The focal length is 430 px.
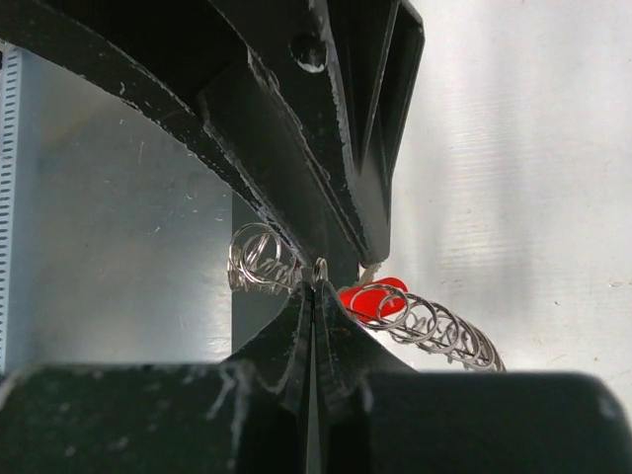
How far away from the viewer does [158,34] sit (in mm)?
100

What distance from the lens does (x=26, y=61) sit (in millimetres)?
580

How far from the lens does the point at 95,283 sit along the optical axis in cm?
49.1

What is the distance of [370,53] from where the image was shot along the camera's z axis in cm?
12.2

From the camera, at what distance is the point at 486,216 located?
33.9 cm

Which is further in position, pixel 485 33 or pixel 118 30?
pixel 485 33

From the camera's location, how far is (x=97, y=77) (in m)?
0.108

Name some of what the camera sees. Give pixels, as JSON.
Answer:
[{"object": "ring", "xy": [370, 295]}]

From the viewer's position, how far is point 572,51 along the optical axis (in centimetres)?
32.8

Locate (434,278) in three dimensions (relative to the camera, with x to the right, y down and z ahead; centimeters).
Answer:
(9.8, 3.5, 35.0)

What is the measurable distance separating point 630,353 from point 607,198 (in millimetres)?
111

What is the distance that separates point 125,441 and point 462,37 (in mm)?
404

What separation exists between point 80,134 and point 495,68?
47.2 centimetres

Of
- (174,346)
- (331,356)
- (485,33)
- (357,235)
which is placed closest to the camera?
(331,356)

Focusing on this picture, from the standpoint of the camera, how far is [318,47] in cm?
9.5

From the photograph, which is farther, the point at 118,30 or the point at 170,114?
the point at 170,114

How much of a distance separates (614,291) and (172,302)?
39.5cm

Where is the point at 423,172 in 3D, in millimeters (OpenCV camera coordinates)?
(91, -55, 362)
